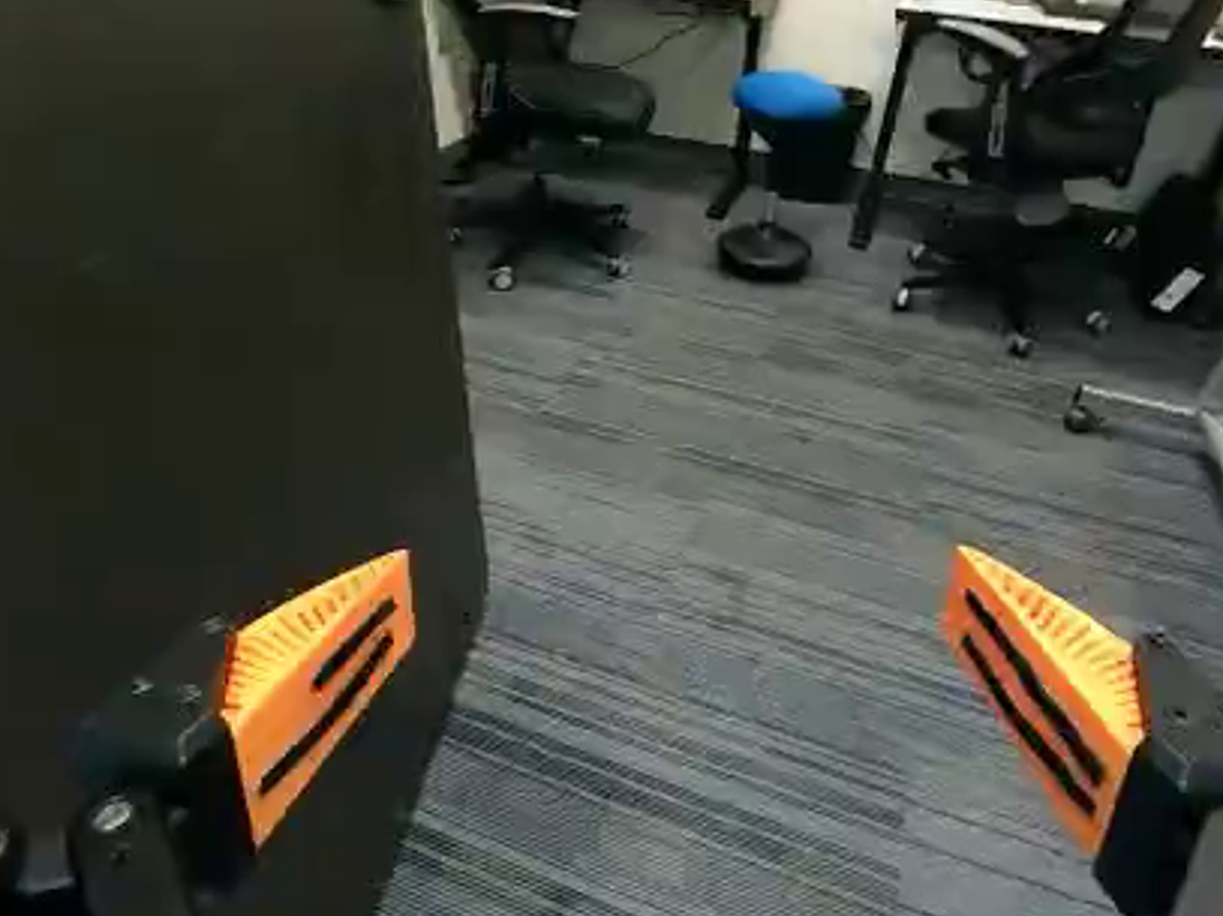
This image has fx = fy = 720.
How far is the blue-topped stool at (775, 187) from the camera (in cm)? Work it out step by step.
True size ≈ 59.2 cm
Edge pixels: (750, 276), (808, 77)
Size in the image = √((808 − 750)² + (276 − 77)²) = 207 px
Depth = focal length × true size ÷ size in the image = 720 × 59.2 ÷ 207 = 205.9 cm
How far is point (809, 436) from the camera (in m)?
1.700
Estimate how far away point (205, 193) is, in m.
0.416
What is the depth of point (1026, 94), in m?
1.777
